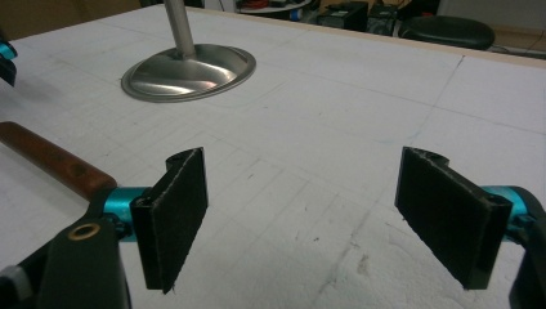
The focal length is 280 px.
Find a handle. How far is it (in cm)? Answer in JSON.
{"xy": [80, 177], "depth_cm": 16.3}
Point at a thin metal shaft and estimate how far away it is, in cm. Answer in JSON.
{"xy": [184, 46], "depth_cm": 29.5}
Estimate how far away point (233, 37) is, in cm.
39.7
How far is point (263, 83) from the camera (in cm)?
28.1
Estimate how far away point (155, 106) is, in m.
0.258
